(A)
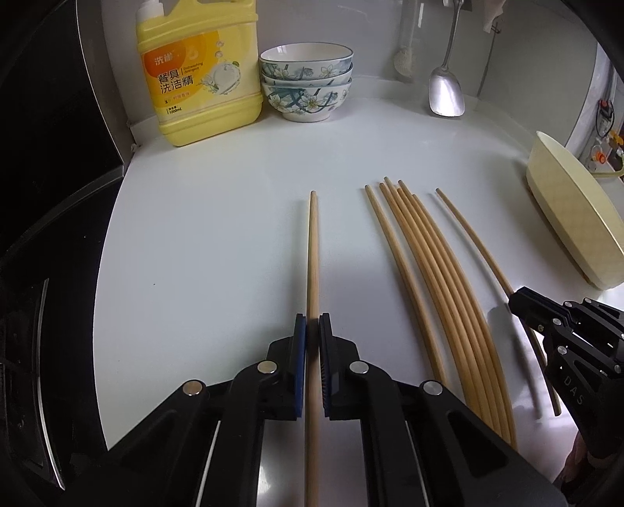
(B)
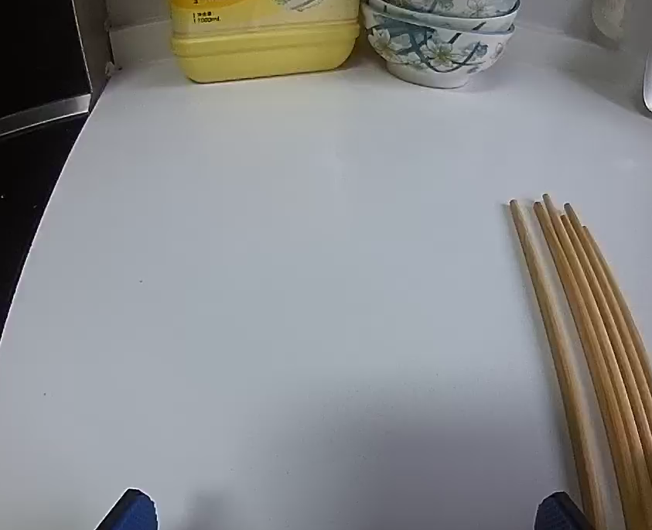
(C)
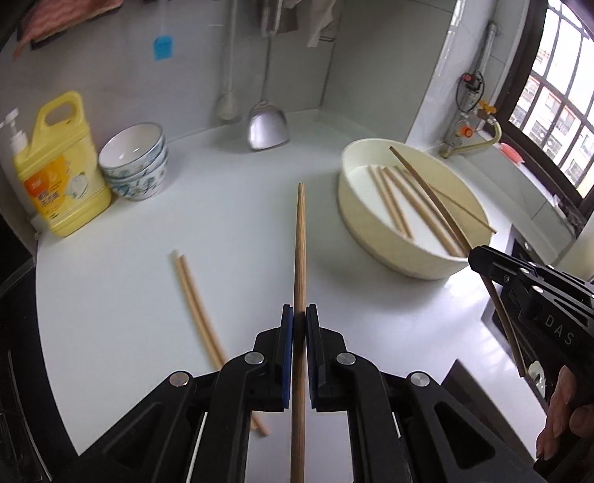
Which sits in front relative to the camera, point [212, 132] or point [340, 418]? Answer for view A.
Measured from the camera, the closer of point [212, 132] and point [340, 418] is point [340, 418].

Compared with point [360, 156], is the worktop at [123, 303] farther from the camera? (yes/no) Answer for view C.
no

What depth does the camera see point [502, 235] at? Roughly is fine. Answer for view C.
Point [502, 235] sits 45 centimeters from the camera.

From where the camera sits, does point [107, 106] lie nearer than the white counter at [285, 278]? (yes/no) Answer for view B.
no

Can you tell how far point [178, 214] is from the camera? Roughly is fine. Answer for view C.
Judging by eye, point [178, 214] is 34 centimeters from the camera.

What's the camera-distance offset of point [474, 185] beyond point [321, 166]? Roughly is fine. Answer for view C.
The range offset of point [474, 185] beyond point [321, 166] is 11 centimeters.

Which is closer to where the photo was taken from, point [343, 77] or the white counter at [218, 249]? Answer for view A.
Between point [343, 77] and the white counter at [218, 249], the one closer to the camera is the white counter at [218, 249].

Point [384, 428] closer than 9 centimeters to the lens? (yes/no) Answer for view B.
no

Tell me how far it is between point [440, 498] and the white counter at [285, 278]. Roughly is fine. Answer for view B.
The straight-line distance between point [440, 498] and the white counter at [285, 278] is 11 centimeters.

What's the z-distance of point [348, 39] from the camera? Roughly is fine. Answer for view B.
Looking through the camera, point [348, 39] is about 34 centimeters away.

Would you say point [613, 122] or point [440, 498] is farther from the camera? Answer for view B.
From the camera's viewpoint, the farther of point [613, 122] and point [440, 498] is point [613, 122].

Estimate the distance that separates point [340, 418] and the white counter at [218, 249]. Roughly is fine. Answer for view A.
Point [340, 418] and the white counter at [218, 249] are 14 centimeters apart.

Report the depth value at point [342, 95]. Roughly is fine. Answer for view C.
The depth of point [342, 95] is 53 centimeters.

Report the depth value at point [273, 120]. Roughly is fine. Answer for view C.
Point [273, 120] sits 43 centimeters from the camera.

